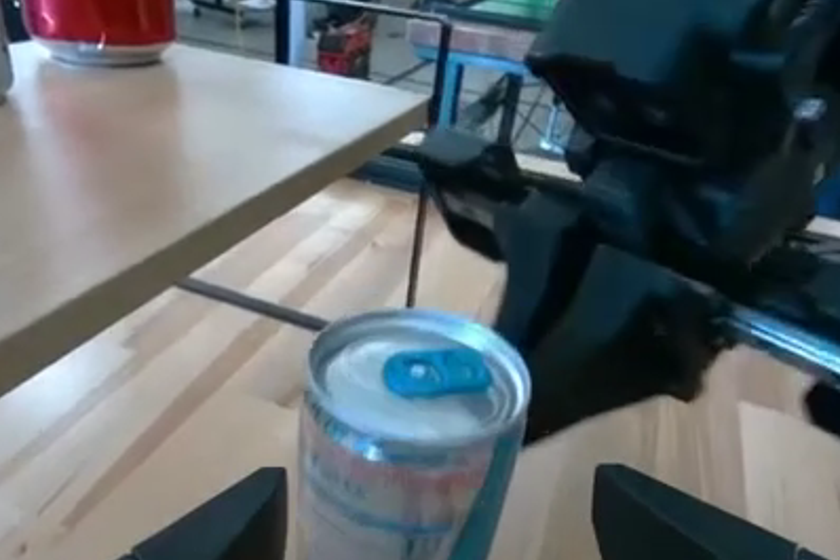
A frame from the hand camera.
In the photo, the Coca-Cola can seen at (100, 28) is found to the left of the gripper.
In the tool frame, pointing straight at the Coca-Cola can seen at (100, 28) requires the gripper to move up.
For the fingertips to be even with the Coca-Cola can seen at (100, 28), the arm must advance 23.2 cm.
